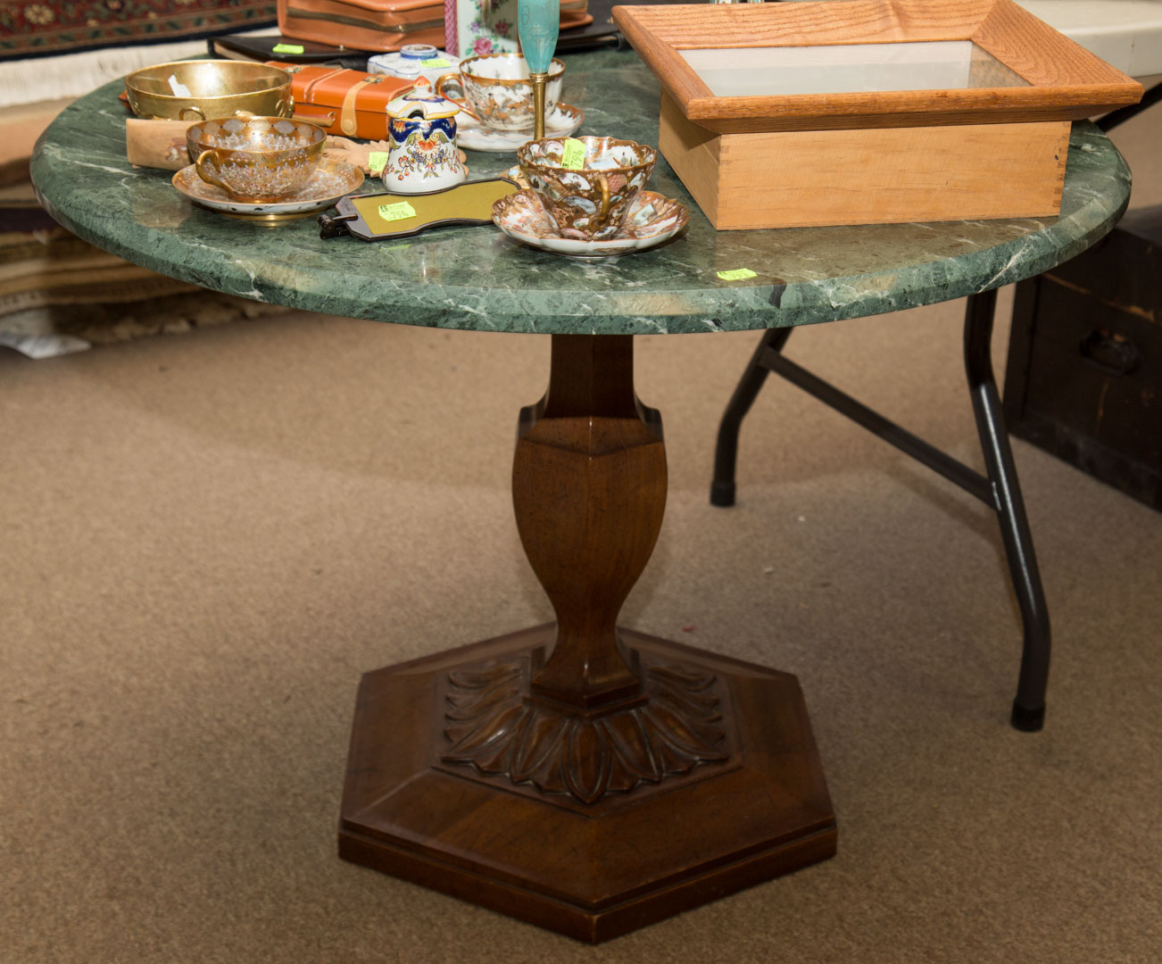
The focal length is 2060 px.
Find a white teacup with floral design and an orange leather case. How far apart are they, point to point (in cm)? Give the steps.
White teacup with floral design: at (501, 89), depth ≈ 171.9 cm
Orange leather case: at (343, 99), depth ≈ 173.6 cm
Offset in the image plane ≈ 13.4 cm
Depth offset = 173.6 - 171.9 = 1.7 cm
Total distance = sqrt(offset in the image plane^2 + depth offset^2) = sqrt(13.4^2 + 1.7^2) = 13.5 cm
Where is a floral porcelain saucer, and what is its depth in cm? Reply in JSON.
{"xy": [627, 238], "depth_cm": 149.1}
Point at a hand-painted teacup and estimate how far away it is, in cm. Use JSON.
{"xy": [587, 181], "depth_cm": 147.1}
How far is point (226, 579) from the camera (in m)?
2.312
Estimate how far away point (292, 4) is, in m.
1.935
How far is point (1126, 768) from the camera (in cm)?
198.2
